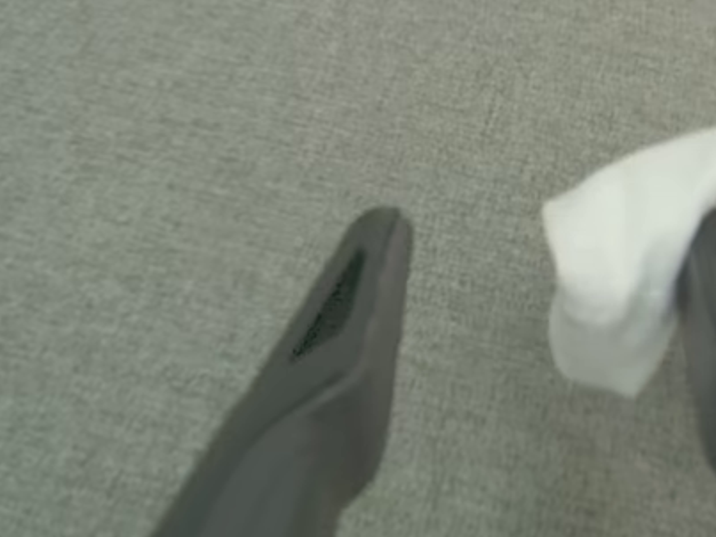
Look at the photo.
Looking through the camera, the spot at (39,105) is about 17.8cm away.
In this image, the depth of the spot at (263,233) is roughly 16.0cm.
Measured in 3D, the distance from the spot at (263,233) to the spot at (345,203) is 1.5cm.
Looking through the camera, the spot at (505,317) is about 14.9cm away.
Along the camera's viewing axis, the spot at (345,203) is 16.2cm out.
